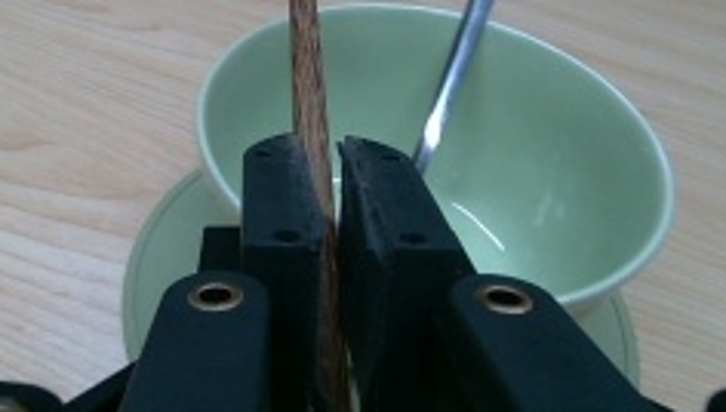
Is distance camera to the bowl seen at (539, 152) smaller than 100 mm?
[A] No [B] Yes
A

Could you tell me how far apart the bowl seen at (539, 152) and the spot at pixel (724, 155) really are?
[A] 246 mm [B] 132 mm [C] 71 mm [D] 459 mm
B

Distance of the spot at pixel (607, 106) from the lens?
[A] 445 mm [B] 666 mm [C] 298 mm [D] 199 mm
D

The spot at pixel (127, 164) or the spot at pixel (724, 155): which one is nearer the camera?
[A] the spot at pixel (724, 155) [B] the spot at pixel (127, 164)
B

